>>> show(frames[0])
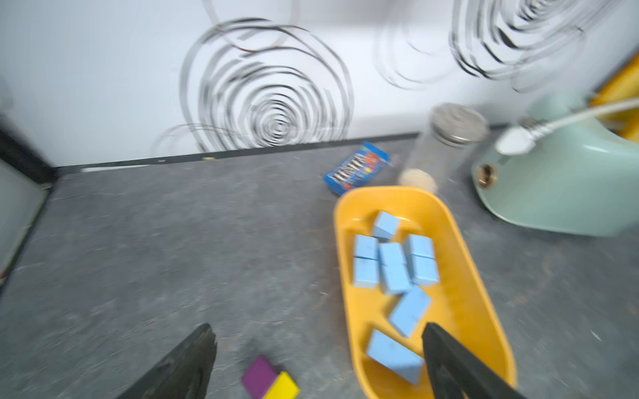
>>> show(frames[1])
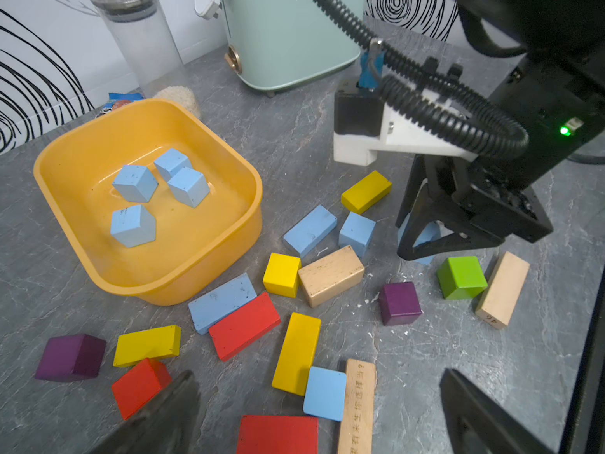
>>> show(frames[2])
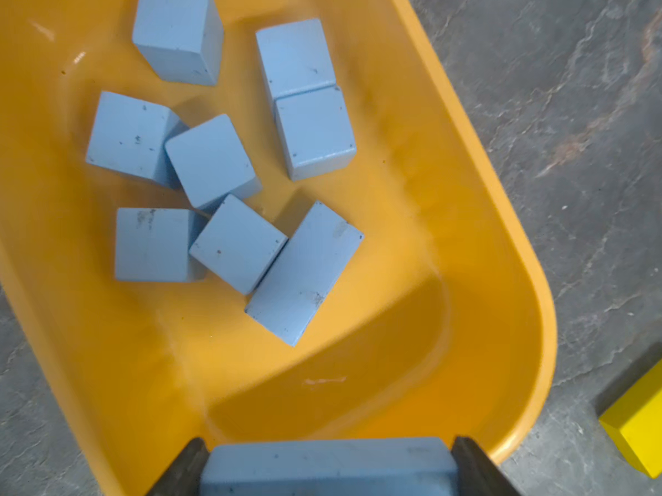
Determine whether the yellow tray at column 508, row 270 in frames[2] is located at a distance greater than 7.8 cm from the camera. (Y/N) Y
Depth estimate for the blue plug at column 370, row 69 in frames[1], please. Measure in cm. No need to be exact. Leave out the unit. 15
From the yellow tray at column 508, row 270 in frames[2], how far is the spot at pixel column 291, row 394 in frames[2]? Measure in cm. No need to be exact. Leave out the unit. 12
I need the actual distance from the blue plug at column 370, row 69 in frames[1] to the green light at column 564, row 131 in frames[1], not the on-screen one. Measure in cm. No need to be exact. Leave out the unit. 11
